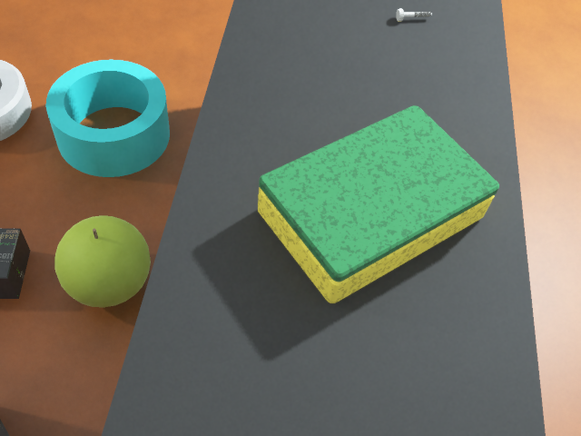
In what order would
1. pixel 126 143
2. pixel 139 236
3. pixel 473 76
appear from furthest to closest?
pixel 126 143 > pixel 139 236 > pixel 473 76

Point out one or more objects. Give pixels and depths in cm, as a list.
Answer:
- bolt [403, 14]: 39.3 cm

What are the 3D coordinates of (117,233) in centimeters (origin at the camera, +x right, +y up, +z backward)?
(-13.1, -1.2, -49.1)

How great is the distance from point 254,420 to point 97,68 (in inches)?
18.23

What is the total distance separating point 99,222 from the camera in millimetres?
495

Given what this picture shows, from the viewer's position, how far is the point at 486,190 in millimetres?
291

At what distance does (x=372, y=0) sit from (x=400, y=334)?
9.06 inches

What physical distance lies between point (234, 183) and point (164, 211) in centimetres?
28.5

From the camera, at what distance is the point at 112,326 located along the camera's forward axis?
516 mm

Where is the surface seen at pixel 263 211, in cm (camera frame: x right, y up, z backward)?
(-1.2, 0.3, -29.6)

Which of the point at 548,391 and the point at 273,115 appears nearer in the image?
the point at 273,115

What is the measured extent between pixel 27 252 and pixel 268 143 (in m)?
0.30

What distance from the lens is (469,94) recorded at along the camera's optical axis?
36.4 centimetres

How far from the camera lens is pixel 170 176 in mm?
609

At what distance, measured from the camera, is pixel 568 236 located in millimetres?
604

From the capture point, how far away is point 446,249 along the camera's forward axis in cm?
30.1

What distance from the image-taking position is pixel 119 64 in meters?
0.62

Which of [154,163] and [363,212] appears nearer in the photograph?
[363,212]
